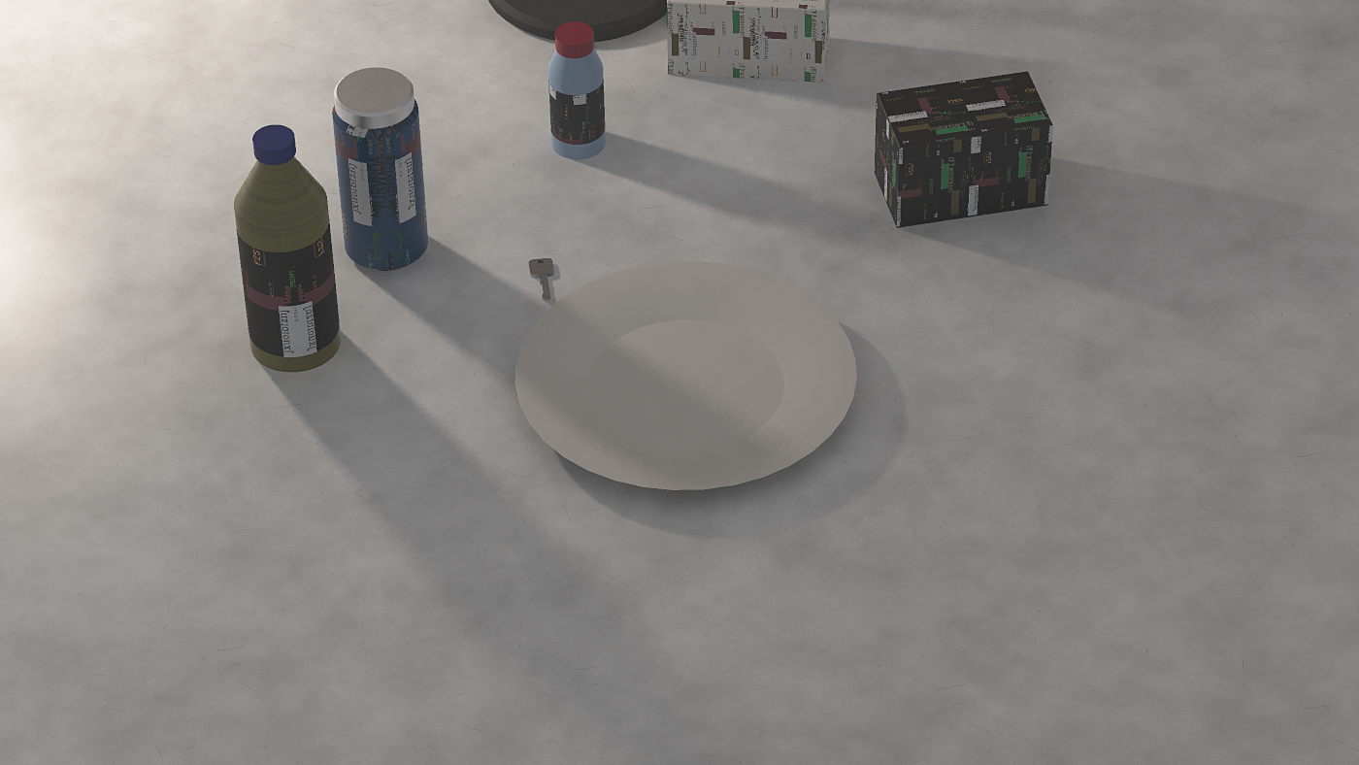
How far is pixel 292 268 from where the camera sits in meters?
2.76

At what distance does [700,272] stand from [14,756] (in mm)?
659

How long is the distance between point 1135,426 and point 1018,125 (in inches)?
10.74

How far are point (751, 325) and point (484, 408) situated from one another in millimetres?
213

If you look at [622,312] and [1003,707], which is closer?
[1003,707]

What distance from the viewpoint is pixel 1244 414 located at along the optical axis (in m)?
2.77

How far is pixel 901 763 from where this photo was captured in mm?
2527

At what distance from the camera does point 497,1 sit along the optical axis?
313.5cm

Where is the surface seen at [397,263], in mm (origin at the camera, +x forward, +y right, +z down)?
(2896, -214, -90)

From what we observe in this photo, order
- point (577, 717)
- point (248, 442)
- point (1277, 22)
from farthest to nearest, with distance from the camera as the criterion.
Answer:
point (1277, 22), point (248, 442), point (577, 717)

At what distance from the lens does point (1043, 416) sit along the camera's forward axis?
109.28 inches

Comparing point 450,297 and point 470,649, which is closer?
point 470,649

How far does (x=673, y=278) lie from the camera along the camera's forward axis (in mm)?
2875

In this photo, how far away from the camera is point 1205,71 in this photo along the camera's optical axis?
307.7cm

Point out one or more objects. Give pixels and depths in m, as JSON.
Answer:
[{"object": "bottle", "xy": [577, 93], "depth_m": 2.960}]

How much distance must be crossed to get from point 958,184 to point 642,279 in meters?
0.26

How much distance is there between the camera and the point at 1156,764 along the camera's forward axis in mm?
2524

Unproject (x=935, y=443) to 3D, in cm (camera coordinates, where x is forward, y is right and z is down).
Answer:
(275.7, 18.5, 4.4)
